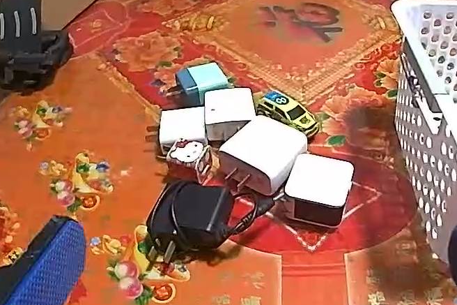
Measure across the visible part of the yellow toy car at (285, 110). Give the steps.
Actual span: about 6.8 cm
Endpoints: (257, 96), (320, 128)
Span in pixels = sqrt((320 - 257)^2 + (128 - 96)^2) = 71 px
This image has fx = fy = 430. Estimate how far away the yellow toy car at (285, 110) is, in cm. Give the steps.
Depth = focal length * actual span / span in pixels = 430 * 6.8 / 71 = 41.2 cm
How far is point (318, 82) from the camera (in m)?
0.478
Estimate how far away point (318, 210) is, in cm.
30.7
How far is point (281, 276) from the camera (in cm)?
29.0
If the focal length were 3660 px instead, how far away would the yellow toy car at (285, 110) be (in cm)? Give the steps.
Depth = focal length * actual span / span in pixels = 3660 * 6.8 / 71 = 350.5 cm
